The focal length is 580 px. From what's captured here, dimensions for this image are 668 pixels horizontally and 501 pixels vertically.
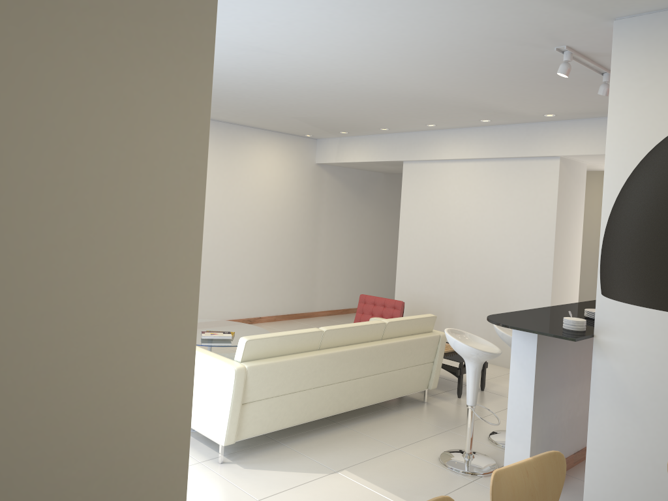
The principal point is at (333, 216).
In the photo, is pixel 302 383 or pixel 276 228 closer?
pixel 302 383

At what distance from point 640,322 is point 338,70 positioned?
10.7 feet

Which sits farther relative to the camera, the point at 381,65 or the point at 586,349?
the point at 381,65

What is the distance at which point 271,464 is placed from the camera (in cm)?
424

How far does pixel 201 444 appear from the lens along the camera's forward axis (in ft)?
14.8

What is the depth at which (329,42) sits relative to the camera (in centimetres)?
450

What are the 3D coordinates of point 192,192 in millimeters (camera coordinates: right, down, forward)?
(-499, -84, 2042)

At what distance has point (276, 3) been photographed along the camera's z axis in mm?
3726

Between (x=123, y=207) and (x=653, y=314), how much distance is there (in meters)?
3.03

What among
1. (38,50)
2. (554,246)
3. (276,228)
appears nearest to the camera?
(38,50)

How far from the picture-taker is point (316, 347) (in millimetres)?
4718

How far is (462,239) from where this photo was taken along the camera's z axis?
26.7 feet

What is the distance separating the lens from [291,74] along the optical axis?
559 cm

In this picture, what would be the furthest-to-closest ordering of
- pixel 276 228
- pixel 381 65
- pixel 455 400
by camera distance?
pixel 276 228 > pixel 455 400 > pixel 381 65

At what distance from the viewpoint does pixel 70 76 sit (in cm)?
174

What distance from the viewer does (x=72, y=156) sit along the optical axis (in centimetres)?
175

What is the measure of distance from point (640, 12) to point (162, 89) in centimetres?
300

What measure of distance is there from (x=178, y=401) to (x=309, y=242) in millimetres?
8232

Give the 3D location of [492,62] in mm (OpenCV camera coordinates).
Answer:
(1302, -1269, 4754)

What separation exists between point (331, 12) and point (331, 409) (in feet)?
10.4

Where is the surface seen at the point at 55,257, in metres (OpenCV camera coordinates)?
(-0.83, 0.12, 1.73)

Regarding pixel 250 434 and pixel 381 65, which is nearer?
pixel 250 434

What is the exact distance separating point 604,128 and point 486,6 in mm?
3868
